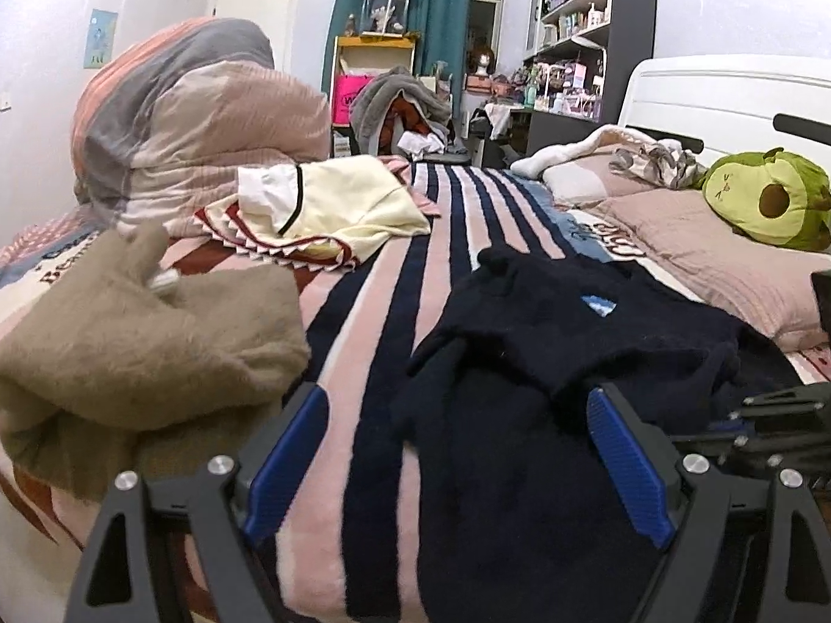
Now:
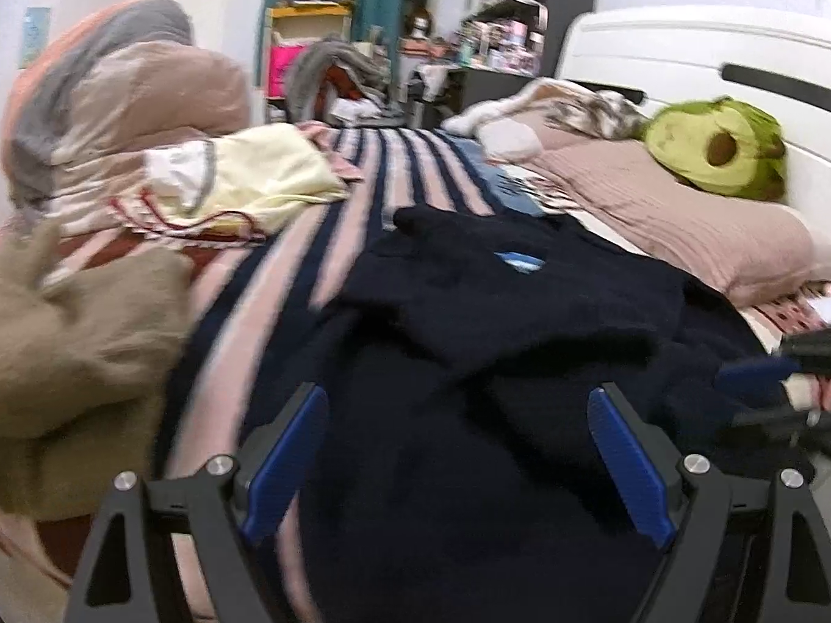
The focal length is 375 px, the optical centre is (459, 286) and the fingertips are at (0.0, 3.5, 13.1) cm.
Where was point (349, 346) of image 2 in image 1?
[458, 372]
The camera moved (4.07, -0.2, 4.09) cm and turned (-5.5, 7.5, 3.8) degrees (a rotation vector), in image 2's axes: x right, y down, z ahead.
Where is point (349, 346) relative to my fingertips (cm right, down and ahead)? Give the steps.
In image 1: (458, 372)
Lens distortion: too large to triangulate
Depth by eye ≈ 24.6 cm
Right of the camera ≈ -7.5 cm
Down from the camera ≈ 4.2 cm
Offset = (right, down, depth) - fingertips = (-7.5, 4.2, 24.6) - (0.0, 3.5, 13.1) = (-7.5, 0.7, 11.5) cm
Between the fingers? no
